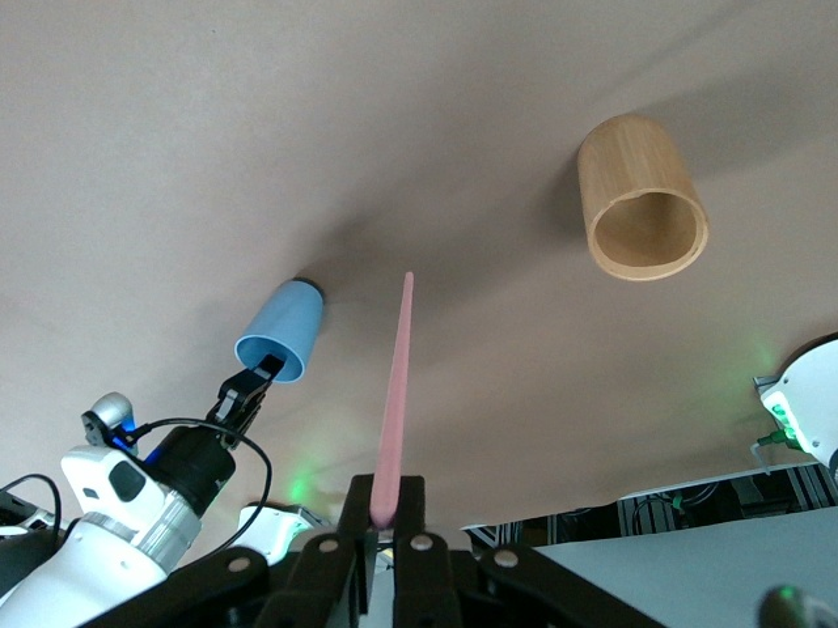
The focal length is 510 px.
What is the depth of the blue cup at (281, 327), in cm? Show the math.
Real size ~ 7.0 cm
Opposite edges: (260, 311), (311, 349)
Apparent size = sqrt((311 - 260)**2 + (349 - 311)**2) = 64 px
Distance = focal length * real size / apparent size = 510 * 7.0 / 64 = 55.8 cm
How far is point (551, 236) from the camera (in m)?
0.52
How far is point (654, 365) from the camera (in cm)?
62.4
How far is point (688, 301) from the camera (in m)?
0.55
